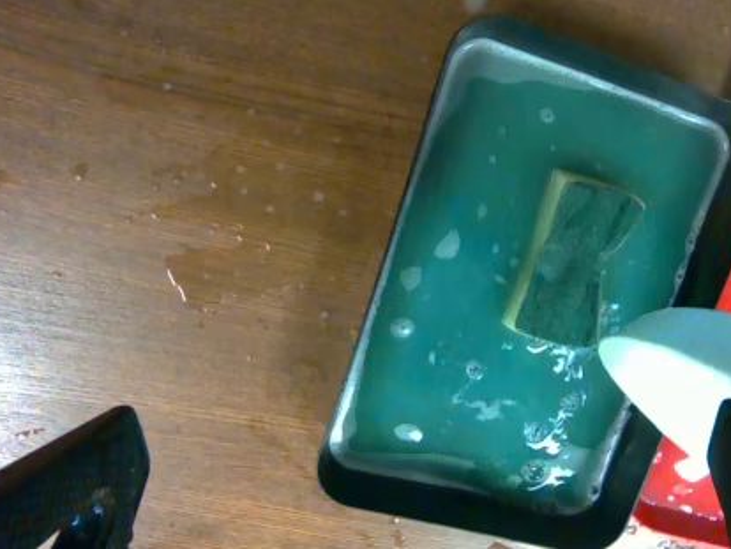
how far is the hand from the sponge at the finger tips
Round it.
25 cm away.
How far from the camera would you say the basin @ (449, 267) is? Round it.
That's 33 cm.
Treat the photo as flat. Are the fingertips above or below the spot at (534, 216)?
The fingertips appear below the spot at (534, 216) in the photo.
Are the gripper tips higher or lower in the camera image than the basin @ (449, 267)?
The gripper tips are lower in the camera image.
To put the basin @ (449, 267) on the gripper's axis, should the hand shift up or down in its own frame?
Move the gripper down.
